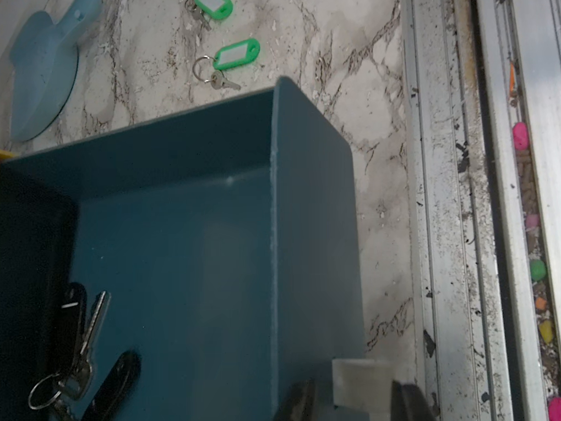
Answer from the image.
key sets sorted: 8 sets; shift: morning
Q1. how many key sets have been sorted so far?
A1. 8 sets have been sorted so far.

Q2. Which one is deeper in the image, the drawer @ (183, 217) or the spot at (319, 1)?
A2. The spot at (319, 1).

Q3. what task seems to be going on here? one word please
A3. sorting

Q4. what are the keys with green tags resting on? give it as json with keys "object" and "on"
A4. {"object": "green-tagged keys", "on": "marble-patterned surface"}

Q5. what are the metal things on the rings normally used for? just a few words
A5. opening locks

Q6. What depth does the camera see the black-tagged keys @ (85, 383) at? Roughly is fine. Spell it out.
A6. Two hundred twenty-nine millimetres.

